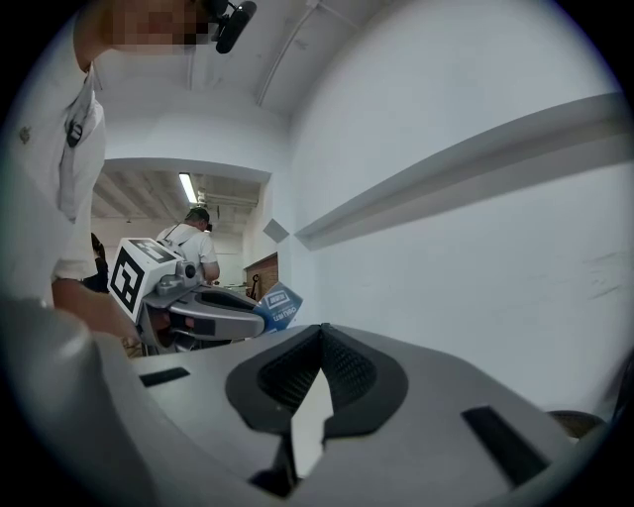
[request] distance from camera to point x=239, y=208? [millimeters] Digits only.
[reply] 3566
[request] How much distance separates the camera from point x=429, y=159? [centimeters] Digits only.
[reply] 36.6
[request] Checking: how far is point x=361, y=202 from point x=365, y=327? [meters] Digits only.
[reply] 0.644
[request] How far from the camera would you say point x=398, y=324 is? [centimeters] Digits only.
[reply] 58.1
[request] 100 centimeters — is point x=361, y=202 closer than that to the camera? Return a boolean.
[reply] true
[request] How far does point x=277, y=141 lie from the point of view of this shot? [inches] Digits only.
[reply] 53.8
